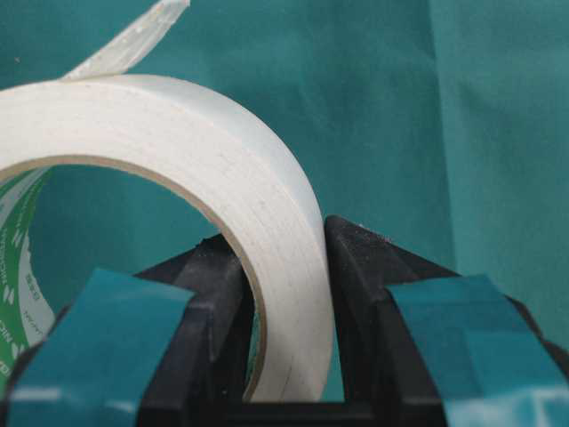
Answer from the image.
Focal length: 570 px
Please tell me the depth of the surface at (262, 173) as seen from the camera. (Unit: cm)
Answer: 11.2 cm
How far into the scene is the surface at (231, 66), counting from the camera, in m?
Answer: 0.292 m
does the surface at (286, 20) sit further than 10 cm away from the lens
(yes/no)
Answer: yes
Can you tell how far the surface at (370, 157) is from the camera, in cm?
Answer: 29.1 cm
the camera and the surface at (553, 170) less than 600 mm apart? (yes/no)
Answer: yes
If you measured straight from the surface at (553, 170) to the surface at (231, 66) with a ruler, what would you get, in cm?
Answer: 17.1 cm
